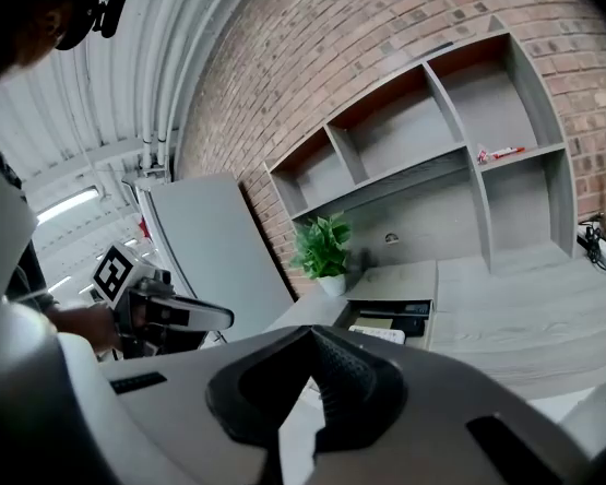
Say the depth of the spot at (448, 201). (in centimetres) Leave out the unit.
39.5
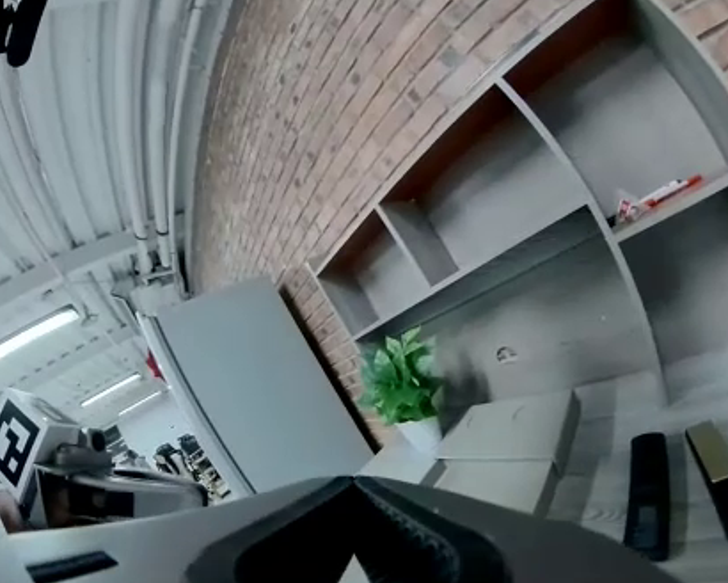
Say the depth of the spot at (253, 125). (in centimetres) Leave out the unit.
101.1
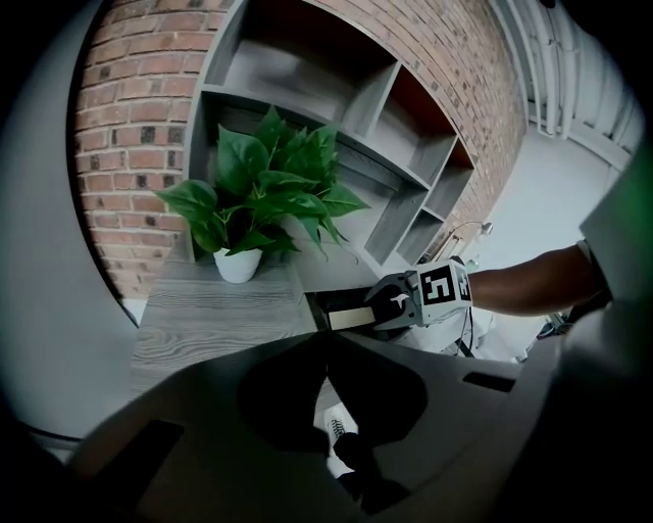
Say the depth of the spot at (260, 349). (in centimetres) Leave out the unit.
6.5
